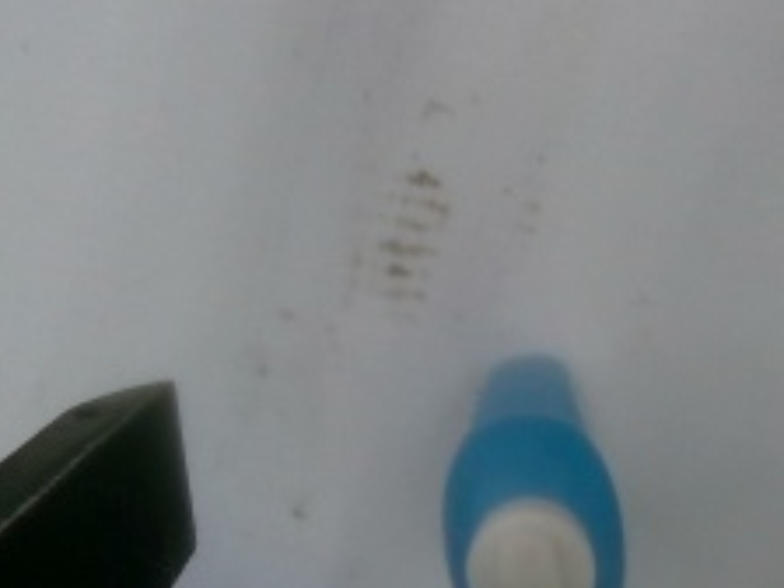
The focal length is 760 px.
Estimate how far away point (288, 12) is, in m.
0.360
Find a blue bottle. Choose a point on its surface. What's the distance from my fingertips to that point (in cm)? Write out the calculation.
Where the fingertips would meet: pixel (513, 442), depth ~ 11.4 cm
Blue bottle: pixel (533, 523), depth ~ 19.2 cm
Forward = object depth - fingertip depth = 19.2 - 11.4 = 7.8 cm
Right of the fingertips ~ 1.2 cm
Down from the fingertips ~ 2.6 cm
Distance = sqrt(forward**2 + right**2 + down**2) = sqrt(7.8**2 + 1.2**2 + 2.6**2) = 8.3 cm
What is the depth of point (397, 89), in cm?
36.0
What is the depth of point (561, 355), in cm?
37.1
